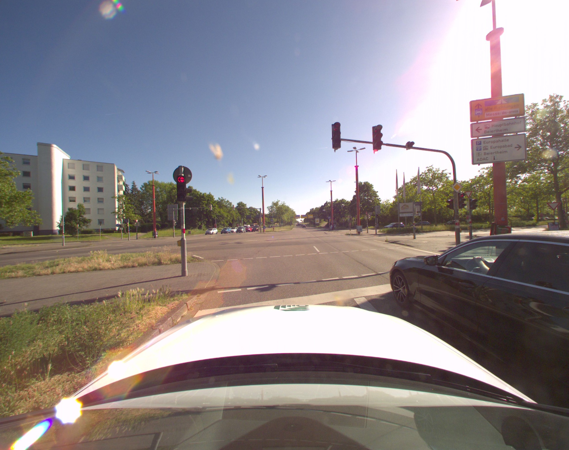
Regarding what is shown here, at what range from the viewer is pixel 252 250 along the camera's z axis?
523 inches

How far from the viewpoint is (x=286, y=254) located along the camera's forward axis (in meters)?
11.6

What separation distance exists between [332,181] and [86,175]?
62.9 meters

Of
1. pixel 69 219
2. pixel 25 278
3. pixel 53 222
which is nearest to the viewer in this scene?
pixel 25 278

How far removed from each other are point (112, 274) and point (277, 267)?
567 cm

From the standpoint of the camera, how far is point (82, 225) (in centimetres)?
4491

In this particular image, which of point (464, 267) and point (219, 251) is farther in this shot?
point (219, 251)

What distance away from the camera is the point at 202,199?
6363cm

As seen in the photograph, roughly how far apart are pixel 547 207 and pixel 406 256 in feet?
85.1

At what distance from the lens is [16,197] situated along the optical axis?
34.6 meters

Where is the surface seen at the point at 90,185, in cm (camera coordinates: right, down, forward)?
(-5065, -969, 5458)

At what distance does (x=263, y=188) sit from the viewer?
1907 inches

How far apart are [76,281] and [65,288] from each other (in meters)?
1.10

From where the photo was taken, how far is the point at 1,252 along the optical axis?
63.5ft

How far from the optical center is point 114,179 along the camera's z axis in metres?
57.2

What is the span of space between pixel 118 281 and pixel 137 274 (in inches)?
45.7

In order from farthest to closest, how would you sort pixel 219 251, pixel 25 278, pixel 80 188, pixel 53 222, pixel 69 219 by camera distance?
pixel 80 188, pixel 53 222, pixel 69 219, pixel 219 251, pixel 25 278

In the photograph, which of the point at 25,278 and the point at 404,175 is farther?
the point at 404,175

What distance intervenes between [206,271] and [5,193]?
1918 inches

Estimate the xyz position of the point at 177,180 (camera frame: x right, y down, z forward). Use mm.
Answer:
(-3624, -1398, 6952)

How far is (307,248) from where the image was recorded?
1387cm

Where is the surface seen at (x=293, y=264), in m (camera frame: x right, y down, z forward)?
(0.21, 1.61, 8.61)

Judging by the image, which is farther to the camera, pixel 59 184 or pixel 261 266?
pixel 59 184
